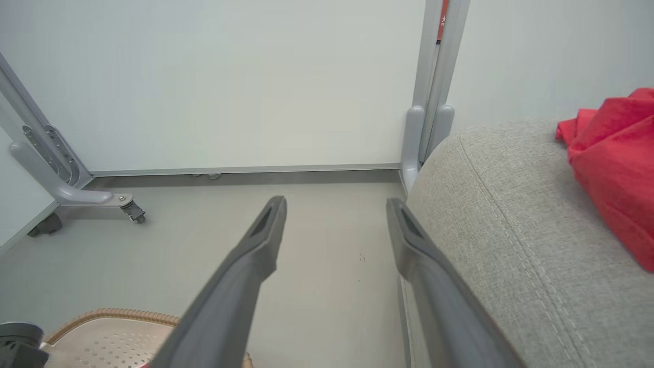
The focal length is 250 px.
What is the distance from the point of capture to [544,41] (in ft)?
1.551

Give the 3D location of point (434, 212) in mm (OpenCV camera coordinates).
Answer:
(113, 30, 260)

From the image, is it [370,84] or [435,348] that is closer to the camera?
[435,348]

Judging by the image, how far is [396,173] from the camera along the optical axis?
29.58 inches

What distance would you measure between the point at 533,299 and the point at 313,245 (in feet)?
1.510

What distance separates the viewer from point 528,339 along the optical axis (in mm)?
136

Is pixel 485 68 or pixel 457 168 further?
pixel 485 68

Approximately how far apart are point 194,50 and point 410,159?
552mm

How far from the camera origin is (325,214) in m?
0.641

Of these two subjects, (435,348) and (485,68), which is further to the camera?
(485,68)

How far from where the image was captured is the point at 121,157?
69.8 centimetres

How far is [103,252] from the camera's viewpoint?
0.601 metres

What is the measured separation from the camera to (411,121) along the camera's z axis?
58.4 cm

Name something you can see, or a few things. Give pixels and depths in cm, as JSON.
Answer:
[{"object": "upright grey post", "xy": [431, 102], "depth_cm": 56.5}, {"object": "grey wheeled frame leg", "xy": [71, 194], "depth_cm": 62.3}, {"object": "grey seat", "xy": [511, 214], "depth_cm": 18.6}]

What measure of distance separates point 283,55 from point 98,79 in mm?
445

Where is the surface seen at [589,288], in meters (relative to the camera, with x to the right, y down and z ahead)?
(0.145, 0.057, 0.130)

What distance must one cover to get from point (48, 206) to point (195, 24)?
601 mm

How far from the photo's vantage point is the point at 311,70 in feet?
1.756
